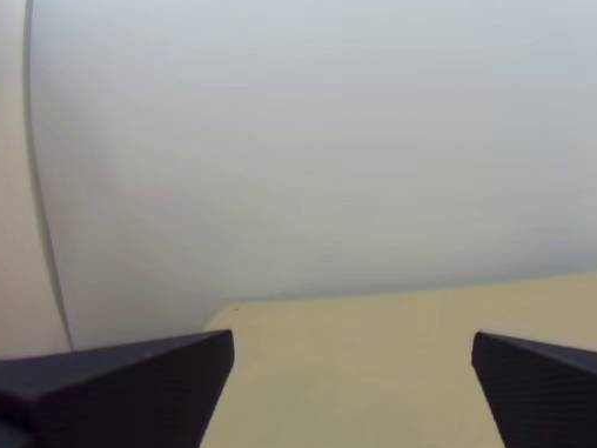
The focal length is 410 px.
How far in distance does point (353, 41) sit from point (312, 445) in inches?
19.46

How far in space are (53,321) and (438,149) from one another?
801 mm

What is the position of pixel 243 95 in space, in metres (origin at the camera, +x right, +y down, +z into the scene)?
(-0.082, -0.184, 0.564)

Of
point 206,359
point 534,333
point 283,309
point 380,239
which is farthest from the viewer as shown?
point 380,239

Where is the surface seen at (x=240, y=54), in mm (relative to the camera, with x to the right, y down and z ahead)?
(-90, -246, 554)

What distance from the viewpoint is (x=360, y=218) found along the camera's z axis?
0.57m

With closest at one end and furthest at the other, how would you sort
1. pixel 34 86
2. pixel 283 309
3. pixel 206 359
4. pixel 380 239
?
pixel 206 359
pixel 283 309
pixel 380 239
pixel 34 86

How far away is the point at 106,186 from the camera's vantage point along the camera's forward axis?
2.078ft

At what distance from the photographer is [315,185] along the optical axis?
0.57 m

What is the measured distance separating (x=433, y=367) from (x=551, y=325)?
14.5 centimetres

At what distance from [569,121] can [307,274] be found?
45.8 cm

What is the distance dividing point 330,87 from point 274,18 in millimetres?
136

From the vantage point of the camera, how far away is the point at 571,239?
51.7 cm

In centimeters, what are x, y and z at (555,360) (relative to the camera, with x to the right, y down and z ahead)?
(4.9, 2.6, 6.4)

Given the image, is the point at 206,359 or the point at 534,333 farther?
the point at 534,333

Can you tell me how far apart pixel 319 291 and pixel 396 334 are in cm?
21.3

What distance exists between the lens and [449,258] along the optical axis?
556mm

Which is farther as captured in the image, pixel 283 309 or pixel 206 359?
pixel 283 309

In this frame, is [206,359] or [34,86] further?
[34,86]

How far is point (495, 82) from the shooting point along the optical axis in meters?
0.50

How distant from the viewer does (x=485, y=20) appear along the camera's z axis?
1.586 ft

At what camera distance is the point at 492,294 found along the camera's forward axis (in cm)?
44.4

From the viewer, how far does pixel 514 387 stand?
0.258ft
